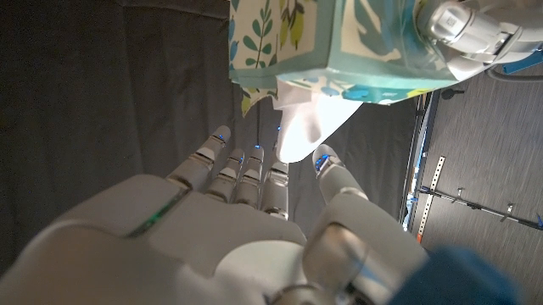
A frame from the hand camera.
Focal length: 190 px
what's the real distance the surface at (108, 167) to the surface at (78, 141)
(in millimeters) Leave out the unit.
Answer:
92
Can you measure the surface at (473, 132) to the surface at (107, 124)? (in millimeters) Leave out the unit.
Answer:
1938
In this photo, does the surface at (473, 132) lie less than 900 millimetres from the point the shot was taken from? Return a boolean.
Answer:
False
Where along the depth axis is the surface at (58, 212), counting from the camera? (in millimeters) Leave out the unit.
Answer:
549
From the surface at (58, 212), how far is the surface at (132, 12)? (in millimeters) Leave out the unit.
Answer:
565
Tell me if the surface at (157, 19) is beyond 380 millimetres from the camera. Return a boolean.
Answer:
True
